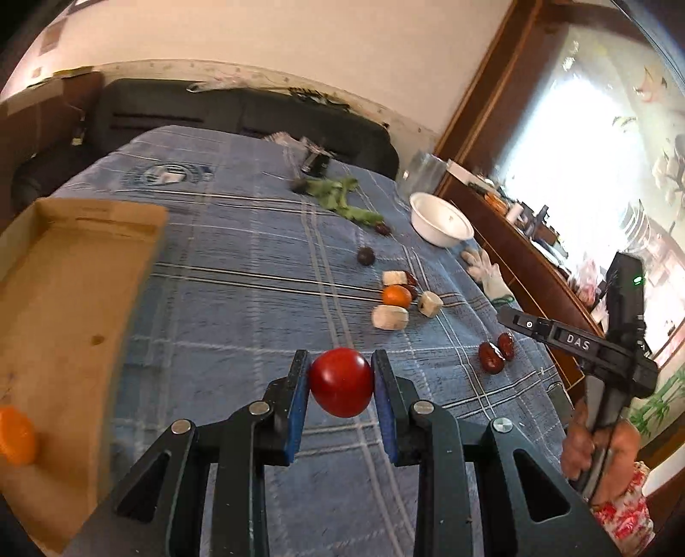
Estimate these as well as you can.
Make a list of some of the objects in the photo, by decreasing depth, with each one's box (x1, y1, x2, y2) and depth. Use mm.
- clear plastic container: [397, 151, 447, 202], 557 mm
- white bowl: [410, 192, 474, 248], 549 mm
- white glove: [461, 248, 515, 308], 456 mm
- green leafy vegetable: [307, 176, 384, 226], 454 mm
- dark round fruit: [290, 178, 308, 194], 429 mm
- dark round fruit: [357, 246, 375, 266], 339 mm
- beige cylindrical piece: [418, 291, 444, 318], 311 mm
- orange ball: [382, 284, 412, 309], 291 mm
- dark round fruit: [478, 342, 505, 374], 282 mm
- beige cylindrical piece: [372, 305, 408, 330], 259 mm

